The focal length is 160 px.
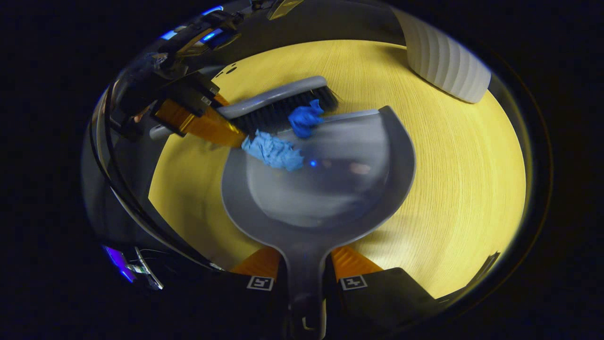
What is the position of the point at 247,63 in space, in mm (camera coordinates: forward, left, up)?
(409, 214, 485)

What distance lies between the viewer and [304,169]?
0.175 m

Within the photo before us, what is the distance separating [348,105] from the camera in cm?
20.3

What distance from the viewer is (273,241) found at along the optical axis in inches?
4.76

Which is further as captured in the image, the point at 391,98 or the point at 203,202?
the point at 203,202

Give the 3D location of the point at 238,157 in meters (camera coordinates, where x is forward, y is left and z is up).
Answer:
(0.191, 0.087, 0.025)

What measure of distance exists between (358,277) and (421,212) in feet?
0.407

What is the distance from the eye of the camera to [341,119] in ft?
0.584

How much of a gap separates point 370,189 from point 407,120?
133mm

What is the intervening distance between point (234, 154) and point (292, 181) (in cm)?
9.2

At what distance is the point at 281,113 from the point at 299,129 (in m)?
0.039

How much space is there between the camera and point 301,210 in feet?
0.523

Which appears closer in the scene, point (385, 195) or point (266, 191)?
point (385, 195)

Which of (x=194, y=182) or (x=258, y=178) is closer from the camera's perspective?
(x=258, y=178)

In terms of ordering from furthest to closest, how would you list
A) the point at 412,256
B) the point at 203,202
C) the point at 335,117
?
the point at 203,202
the point at 335,117
the point at 412,256

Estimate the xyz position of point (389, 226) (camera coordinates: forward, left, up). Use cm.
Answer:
(13.8, -9.5, -6.6)

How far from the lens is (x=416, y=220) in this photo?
128 millimetres

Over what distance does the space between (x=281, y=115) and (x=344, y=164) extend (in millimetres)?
105

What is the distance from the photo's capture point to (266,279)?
6.5 cm

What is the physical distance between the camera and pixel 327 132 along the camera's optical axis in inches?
7.05

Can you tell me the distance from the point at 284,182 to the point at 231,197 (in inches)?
2.60

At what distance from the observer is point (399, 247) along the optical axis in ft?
0.410

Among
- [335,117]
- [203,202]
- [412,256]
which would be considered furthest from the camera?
[203,202]
